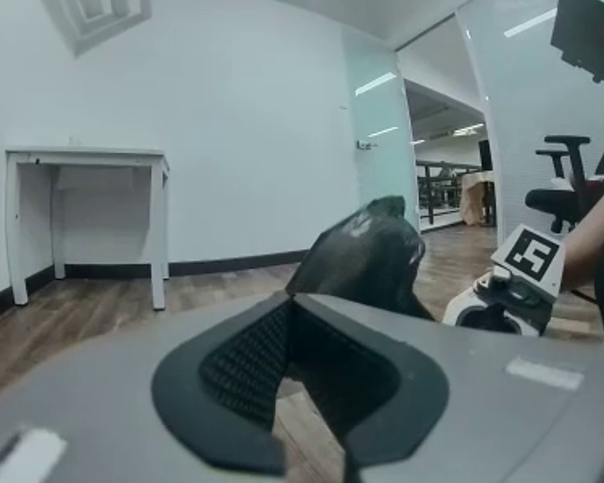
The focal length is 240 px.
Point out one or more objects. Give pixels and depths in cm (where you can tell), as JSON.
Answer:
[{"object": "office chair", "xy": [561, 171]}, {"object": "bag", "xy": [369, 250]}, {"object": "white table", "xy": [87, 158], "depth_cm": 85.2}]

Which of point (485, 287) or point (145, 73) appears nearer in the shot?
point (485, 287)

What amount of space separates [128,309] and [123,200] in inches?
31.64

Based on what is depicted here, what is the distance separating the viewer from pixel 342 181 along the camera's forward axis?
2282 mm

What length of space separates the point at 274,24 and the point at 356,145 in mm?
1486

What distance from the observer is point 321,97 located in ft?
6.79

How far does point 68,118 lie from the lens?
1.13 meters

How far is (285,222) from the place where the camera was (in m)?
2.05

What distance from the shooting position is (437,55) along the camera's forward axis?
2.55 m

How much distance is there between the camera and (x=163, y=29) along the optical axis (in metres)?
1.29

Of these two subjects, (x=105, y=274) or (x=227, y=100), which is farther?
(x=227, y=100)

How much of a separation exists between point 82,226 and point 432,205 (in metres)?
4.14

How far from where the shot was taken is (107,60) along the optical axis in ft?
3.80

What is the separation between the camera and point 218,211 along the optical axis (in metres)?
1.77

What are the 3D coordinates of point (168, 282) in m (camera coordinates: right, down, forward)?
(-0.881, 0.308, 1.529)

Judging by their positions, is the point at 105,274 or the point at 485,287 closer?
the point at 485,287

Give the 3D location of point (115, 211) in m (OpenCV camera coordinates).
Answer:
(-1.284, -0.143, 1.412)

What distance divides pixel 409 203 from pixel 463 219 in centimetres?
160.2
